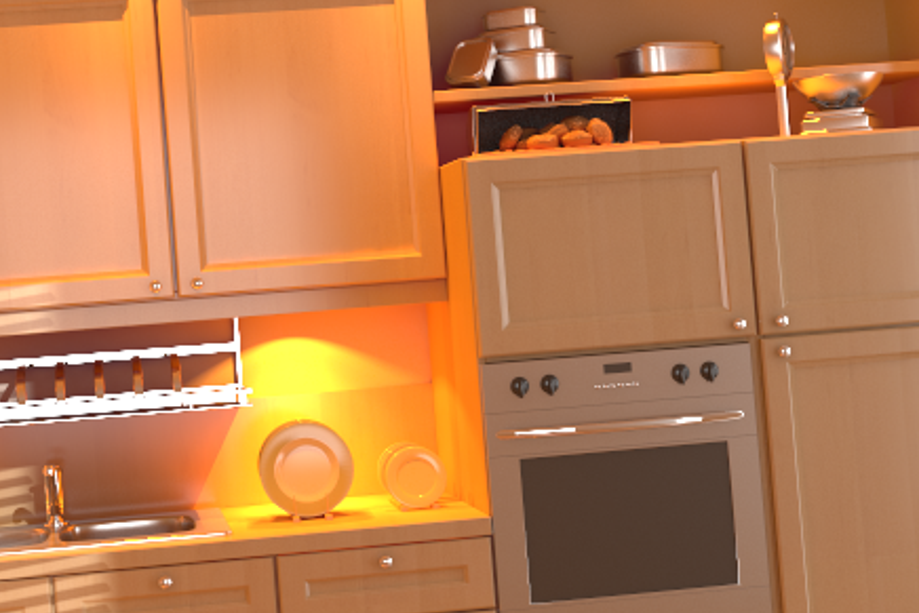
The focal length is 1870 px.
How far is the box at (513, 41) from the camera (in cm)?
436.7
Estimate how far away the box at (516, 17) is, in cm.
436.8
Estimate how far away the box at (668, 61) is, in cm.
439.9
